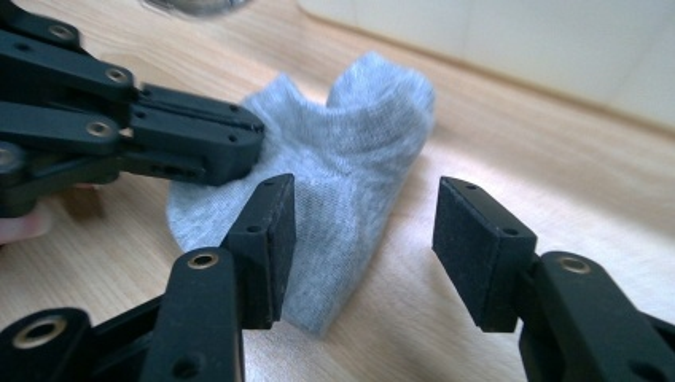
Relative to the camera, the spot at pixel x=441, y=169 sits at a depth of five inches.
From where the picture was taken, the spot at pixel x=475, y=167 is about five inches away.
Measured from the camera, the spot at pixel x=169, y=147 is four inches away.
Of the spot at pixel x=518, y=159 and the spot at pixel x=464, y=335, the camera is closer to the spot at pixel x=464, y=335.
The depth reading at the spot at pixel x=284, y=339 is four inches.
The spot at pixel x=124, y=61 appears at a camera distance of eight inches.
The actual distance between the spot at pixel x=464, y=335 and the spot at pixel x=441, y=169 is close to two inches.
